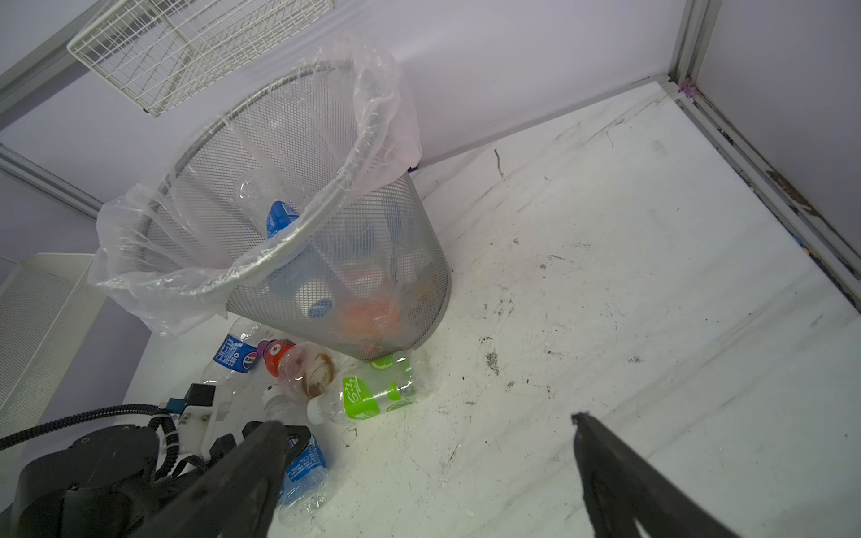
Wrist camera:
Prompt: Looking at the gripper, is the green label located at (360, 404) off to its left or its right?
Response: Left.

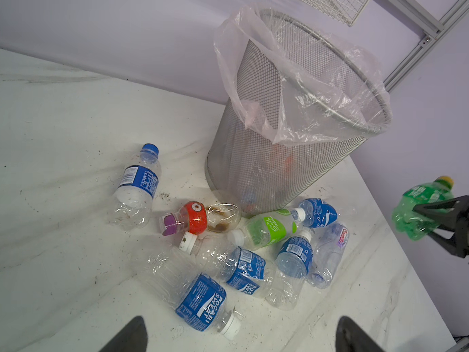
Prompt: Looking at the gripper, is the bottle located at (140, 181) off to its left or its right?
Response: Left.

